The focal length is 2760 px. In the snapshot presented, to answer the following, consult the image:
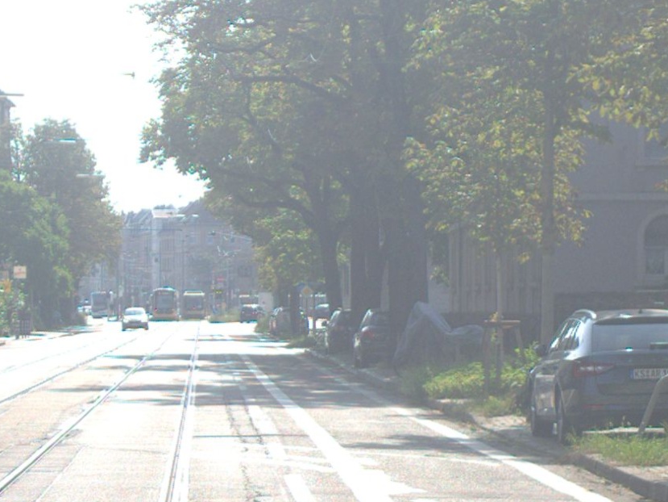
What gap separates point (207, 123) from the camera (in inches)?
3139

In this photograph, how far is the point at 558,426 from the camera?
31.9 meters

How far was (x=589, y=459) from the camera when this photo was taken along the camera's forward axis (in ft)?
88.9

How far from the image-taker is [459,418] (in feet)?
137

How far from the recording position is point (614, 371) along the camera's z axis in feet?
96.5

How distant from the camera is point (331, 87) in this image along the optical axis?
63004mm

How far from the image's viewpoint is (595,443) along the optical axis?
97.7ft

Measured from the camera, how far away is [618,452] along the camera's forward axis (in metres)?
27.0

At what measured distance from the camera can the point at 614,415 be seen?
1153 inches
